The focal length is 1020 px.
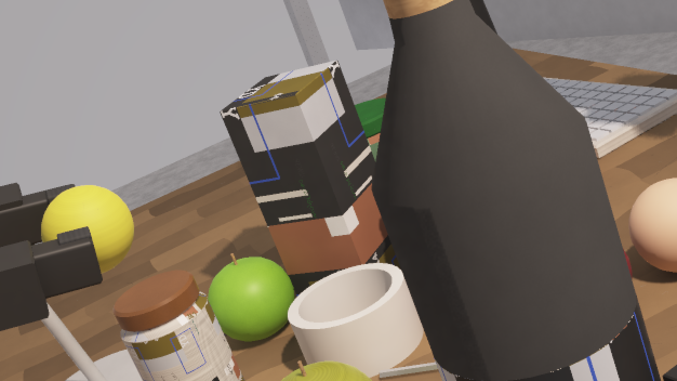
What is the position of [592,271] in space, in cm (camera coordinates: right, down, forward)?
(9.5, 3.0, 37.9)

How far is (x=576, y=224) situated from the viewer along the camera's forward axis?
0.372 meters

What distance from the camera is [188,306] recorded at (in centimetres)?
67.3

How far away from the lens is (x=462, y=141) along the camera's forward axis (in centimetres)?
36.3

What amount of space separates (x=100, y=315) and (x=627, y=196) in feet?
1.777

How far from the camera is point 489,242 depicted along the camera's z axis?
0.366 metres

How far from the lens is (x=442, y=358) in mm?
409

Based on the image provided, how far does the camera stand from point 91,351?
0.972 m

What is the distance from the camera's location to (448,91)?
36.6cm

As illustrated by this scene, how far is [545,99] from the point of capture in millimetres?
375

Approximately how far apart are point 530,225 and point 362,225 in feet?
1.567

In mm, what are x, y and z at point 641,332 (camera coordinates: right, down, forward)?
(122, 57, 407)

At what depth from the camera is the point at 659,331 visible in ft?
2.176

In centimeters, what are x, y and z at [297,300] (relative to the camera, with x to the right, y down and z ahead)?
(-3.2, 8.6, 79.1)
